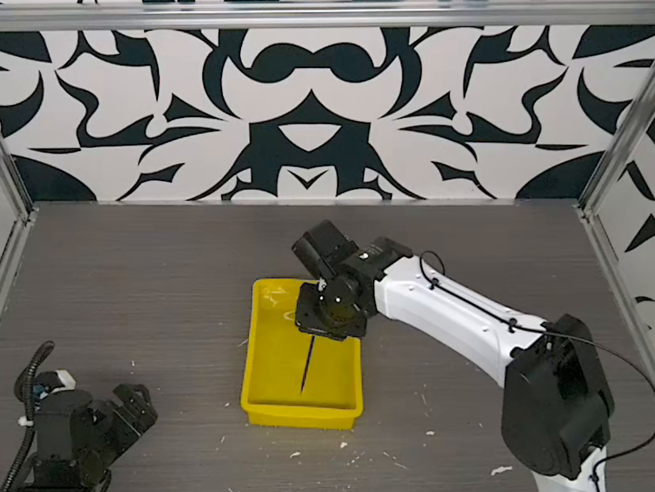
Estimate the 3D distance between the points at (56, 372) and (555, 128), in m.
0.977
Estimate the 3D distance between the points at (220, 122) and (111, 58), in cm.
22.1
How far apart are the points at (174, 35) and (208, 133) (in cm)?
20.7
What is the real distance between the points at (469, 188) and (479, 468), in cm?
60.6
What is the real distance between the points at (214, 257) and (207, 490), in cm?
53.2
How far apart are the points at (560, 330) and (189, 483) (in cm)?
57.4
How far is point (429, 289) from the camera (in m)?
0.628
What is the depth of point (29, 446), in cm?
64.3
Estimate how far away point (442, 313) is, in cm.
60.5
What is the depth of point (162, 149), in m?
1.187
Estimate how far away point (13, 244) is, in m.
1.242
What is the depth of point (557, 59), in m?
1.039
